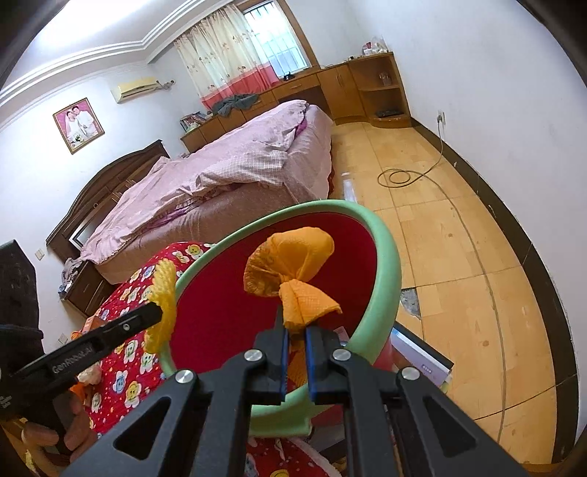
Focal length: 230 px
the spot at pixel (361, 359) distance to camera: 0.08 m
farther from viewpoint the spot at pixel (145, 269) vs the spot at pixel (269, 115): the spot at pixel (269, 115)
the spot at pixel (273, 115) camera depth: 1.46 m
